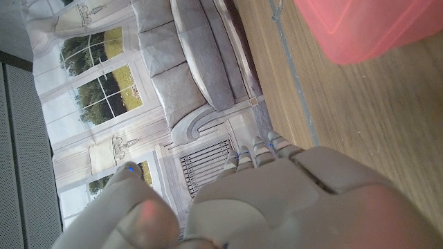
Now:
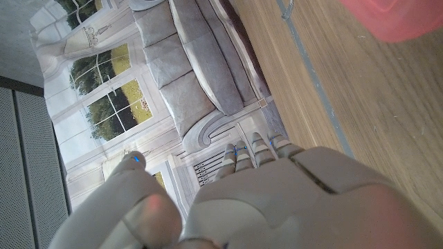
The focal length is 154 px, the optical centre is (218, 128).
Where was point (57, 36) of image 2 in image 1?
[48, 11]
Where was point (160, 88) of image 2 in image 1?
[152, 76]
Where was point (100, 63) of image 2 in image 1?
[92, 44]
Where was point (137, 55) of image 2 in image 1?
[131, 40]
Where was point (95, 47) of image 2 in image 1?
[89, 27]
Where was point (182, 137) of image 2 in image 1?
[171, 129]
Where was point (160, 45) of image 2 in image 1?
[156, 32]
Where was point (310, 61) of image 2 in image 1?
[294, 67]
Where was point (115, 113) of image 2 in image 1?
[105, 97]
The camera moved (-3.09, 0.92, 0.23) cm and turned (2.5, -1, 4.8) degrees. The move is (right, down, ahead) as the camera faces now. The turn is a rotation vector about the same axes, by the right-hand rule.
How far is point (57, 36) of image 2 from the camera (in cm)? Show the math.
In image 1: (48, 11)
Lens distortion: small, but non-square pixels can throw off triangulation
Depth by eye ≈ 75.7 cm
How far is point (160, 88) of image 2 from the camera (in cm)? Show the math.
In image 1: (152, 76)
Lens distortion: small
Without the rotation = (152, 76) rotated by (-2.5, 1, -4.8) degrees = (152, 89)
Shift in x = 152 − 160 = -8 px, too small to triangulate
Depth by eye ≈ 61.2 cm
